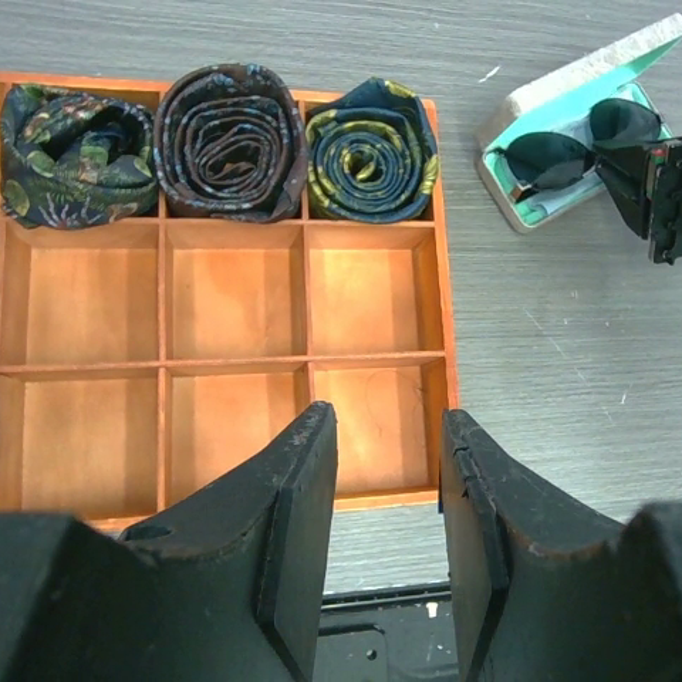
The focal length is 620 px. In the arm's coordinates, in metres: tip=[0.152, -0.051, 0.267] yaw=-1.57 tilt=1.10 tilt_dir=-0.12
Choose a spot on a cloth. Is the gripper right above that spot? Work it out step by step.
Cloth: pixel (76, 159)
Going straight down, the gripper lands at: (298, 454)
Error right in the image ≈ -0.126 m
Error up in the image ≈ 0.146 m
Image right, in the arm's axes = (cos(yaw), sin(yaw)) = (cos(-1.57), sin(-1.57)) = (0.001, -1.000)
Image up, in the arm's axes = (-sin(yaw), cos(yaw)) = (1.000, 0.001)
Move = error right × image right + error up × image up = -0.126 × (0.001, -1.000) + 0.146 × (1.000, 0.001) = (0.146, 0.126) m
Goal = tip + move = (0.152, -0.051) + (0.146, 0.126) = (0.298, 0.075) m
Distance to move = √(0.146² + 0.126²) = 0.193 m
Lined up (within 0.02 m)? 0.193 ≥ 0.02, so no
